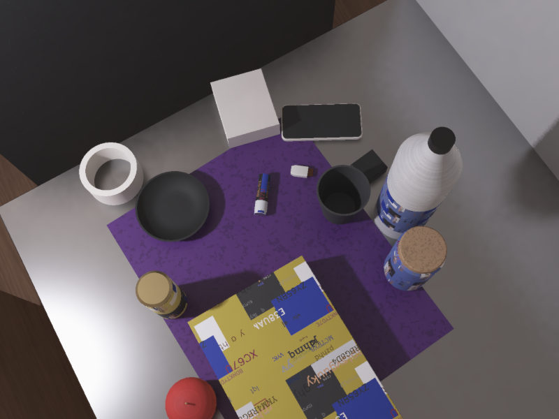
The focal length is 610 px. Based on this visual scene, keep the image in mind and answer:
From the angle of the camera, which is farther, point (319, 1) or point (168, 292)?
point (319, 1)

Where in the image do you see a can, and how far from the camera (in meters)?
(161,295), 0.857 meters

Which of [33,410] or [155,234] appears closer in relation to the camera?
[155,234]

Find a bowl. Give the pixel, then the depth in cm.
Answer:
(172, 206), 103.4 cm

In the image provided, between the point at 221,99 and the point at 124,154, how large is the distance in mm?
192

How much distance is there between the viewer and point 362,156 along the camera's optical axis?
103.3 cm

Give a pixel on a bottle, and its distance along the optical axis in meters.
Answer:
(418, 181), 0.784 meters

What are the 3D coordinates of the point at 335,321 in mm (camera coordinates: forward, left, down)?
(916, -84, 169)

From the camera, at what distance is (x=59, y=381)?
141.6cm

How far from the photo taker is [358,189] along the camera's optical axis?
0.99 meters

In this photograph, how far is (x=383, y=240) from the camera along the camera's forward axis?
1012 millimetres

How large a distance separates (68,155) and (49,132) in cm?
13.1

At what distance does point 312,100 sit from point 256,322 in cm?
41.7

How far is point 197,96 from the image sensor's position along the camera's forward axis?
158.1 cm

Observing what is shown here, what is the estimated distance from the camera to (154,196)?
1036mm

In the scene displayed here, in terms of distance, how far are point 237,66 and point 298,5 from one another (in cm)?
21.9

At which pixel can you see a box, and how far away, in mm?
[245,108], 1045 mm

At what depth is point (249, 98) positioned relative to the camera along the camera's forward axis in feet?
3.45

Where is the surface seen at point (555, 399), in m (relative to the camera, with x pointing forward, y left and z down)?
(0.932, -0.424, 0.292)

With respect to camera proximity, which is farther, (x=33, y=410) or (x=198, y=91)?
(x=198, y=91)

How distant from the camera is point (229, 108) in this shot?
1045 mm
